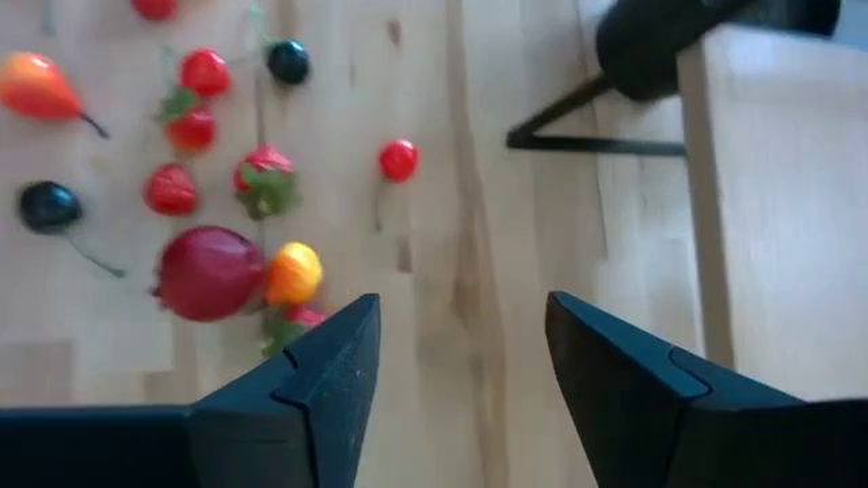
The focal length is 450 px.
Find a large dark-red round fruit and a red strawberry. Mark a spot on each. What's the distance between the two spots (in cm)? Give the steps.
Large dark-red round fruit: at (212, 265), depth ≈ 20.2 cm
Red strawberry: at (187, 121), depth ≈ 23.0 cm
Gap in the image plane ≈ 7.9 cm
Depth gap = 23.0 − 20.2 = 2.8 cm
Distance = √(gap in the image plane² + depth gap²) = √(7.9² + 2.8²) = 8.4 cm
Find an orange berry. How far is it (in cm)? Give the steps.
Position in the image: (293, 269)
Edges: (292, 305), (296, 243)
Size in the image = √((296 − 292)² + (305 − 243)²) = 62 px
Physical size ≈ 3.2 cm
Distance = focal length × physical size ÷ size in the image = 450 × 3.2 ÷ 62 = 23.2 cm
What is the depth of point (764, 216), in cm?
16.3
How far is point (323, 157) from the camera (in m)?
0.262
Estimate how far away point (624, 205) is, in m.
0.324
